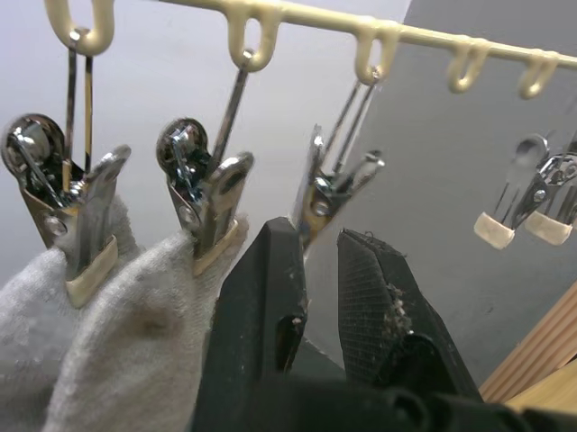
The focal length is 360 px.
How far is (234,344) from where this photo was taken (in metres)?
0.061

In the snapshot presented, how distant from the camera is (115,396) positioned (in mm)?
104

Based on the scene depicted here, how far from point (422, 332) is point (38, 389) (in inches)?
4.52

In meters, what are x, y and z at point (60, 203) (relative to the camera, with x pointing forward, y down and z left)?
(0.120, -0.004, 0.077)

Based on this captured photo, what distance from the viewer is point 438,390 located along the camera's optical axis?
0.197 ft

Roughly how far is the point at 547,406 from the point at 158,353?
0.391 m

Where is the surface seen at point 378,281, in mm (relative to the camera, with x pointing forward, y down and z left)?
(75, 14, -19)

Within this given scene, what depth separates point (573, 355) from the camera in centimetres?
41.0

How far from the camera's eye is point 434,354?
6.2 centimetres

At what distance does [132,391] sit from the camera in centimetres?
11.0

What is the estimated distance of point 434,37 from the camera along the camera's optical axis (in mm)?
113

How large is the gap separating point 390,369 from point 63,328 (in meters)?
0.103

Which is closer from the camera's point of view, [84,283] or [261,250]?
[261,250]

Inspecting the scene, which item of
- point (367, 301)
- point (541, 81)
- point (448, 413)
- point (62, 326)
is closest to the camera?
point (448, 413)

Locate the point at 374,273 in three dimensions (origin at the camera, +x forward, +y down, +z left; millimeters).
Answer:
(77, 13, -19)

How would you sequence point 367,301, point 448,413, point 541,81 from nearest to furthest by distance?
1. point 448,413
2. point 367,301
3. point 541,81

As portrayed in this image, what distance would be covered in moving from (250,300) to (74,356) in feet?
0.201

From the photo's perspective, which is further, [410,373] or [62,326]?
[62,326]

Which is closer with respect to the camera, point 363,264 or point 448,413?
point 448,413

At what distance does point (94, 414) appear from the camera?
0.098 m

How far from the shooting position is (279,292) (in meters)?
0.068

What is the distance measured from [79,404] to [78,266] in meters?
0.041
